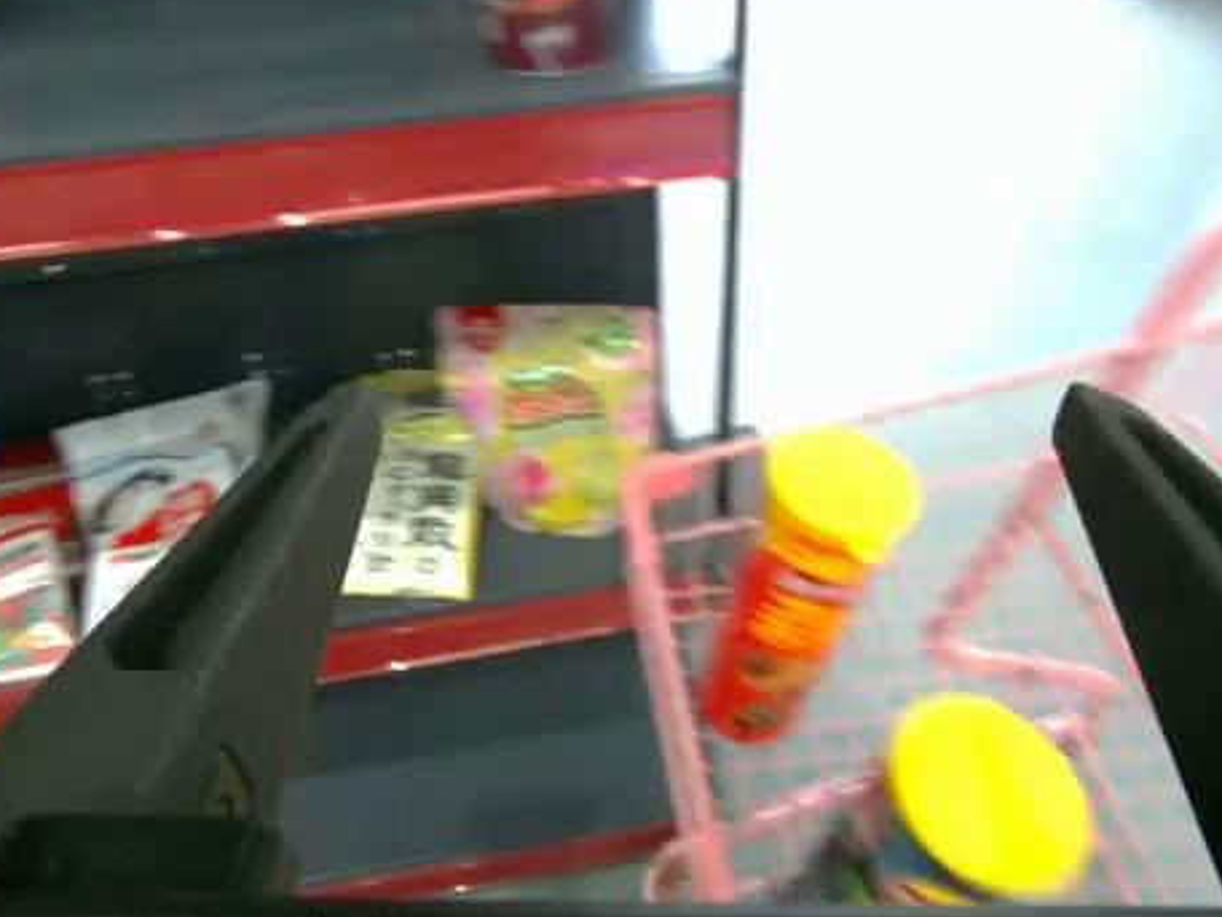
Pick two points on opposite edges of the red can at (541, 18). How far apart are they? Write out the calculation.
Physical size ~ 6.2 cm
Endpoints: (486, 18), (612, 18)
Size in the image = 612 - 486 = 126 px
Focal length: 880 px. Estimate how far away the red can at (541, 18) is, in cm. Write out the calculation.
Depth = focal length * physical size / size in the image = 880 * 6.2 / 126 = 43.3 cm
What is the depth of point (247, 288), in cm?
81.4
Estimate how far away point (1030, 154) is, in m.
2.25
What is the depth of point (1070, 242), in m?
2.01
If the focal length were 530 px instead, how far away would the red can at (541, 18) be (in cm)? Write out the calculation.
Depth = focal length * physical size / size in the image = 530 * 6.2 / 126 = 26.1 cm
